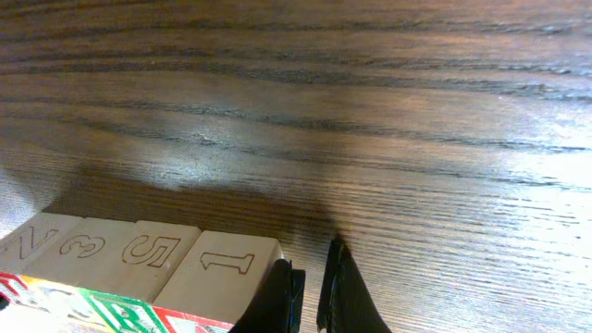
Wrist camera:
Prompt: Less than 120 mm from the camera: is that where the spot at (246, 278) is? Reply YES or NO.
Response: YES

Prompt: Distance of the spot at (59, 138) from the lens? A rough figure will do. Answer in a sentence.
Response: The camera sees the spot at (59, 138) at a depth of 103 mm.

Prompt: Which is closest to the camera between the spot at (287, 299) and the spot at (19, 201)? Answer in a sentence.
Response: Of the spot at (287, 299) and the spot at (19, 201), nearest the camera position is the spot at (287, 299).

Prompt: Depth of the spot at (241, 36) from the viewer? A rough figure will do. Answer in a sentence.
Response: The camera's distance to the spot at (241, 36) comes out to 65 mm.

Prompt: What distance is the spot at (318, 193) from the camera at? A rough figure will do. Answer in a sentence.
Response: Seen from the camera, the spot at (318, 193) lies at a depth of 84 mm.

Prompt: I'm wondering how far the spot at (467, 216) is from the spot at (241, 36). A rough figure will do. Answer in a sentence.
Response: The vector from the spot at (241, 36) to the spot at (467, 216) has a length of 69 mm.

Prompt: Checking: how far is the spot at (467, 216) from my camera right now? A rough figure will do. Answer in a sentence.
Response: The spot at (467, 216) has a depth from the camera of 74 mm.

